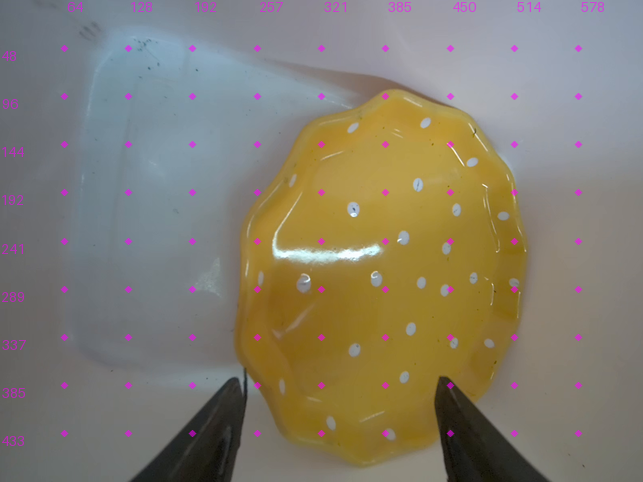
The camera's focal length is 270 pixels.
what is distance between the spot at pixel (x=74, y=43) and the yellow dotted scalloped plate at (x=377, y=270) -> 7.3 inches
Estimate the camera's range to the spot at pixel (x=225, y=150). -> 6.3 inches
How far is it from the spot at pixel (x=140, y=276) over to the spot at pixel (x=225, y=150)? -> 3.3 inches
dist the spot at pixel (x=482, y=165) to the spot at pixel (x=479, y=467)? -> 6.1 inches
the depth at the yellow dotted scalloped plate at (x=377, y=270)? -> 6.7 inches
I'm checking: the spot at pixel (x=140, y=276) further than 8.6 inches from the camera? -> No
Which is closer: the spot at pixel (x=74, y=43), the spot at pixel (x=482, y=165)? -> The spot at pixel (x=74, y=43)
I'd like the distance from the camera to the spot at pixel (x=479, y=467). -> 2.6 inches
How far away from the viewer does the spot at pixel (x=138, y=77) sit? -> 5.8 inches
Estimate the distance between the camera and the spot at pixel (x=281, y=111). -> 6.3 inches
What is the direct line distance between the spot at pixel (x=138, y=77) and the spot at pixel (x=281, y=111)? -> 2.9 inches
